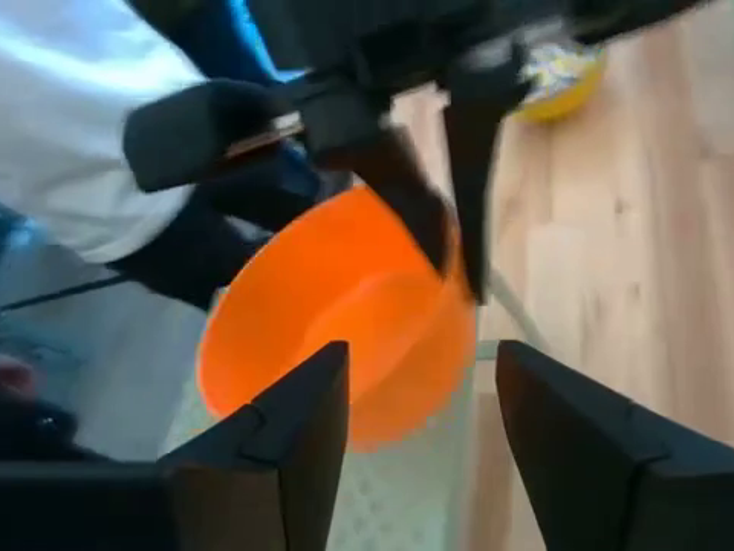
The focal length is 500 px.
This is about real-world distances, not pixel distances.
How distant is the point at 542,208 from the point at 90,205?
644mm

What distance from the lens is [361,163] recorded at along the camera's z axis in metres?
0.162

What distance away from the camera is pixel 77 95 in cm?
65.8

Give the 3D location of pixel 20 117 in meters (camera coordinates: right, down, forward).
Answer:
(-0.435, -0.199, 0.631)

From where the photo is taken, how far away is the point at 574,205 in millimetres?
413

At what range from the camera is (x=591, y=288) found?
36.5 centimetres

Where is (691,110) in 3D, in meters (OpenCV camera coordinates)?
(0.263, -0.133, 0.391)

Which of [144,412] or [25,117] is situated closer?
[25,117]

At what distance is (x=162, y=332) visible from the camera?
88.76 inches

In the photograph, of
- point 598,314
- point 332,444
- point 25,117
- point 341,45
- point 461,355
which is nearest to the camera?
point 332,444

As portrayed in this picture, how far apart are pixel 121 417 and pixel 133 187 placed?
5.407 feet

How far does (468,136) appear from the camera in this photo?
0.156 m

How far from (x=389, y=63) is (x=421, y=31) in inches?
0.52

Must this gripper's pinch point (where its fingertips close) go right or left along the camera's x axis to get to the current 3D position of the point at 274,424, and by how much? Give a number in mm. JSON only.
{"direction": "left", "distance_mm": 26}

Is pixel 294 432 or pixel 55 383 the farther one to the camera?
pixel 55 383

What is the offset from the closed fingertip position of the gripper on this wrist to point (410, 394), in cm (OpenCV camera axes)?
(0.2, 2.0, 5.9)

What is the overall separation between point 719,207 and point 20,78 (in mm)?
748

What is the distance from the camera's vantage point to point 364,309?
247 millimetres

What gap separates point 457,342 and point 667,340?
21.5 cm

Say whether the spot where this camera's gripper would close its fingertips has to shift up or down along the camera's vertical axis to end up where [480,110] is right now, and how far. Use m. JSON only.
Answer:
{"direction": "up", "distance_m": 0.070}

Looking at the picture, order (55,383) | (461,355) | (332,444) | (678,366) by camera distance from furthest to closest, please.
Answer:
1. (55,383)
2. (678,366)
3. (461,355)
4. (332,444)

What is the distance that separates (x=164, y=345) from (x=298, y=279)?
2129 millimetres

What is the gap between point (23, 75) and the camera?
24.11 inches

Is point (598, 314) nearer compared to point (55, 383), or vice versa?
point (598, 314)

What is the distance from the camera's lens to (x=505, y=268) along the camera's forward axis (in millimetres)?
422

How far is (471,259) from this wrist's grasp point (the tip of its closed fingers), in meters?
0.076

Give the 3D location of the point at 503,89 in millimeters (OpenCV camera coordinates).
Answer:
(40, -55, 145)
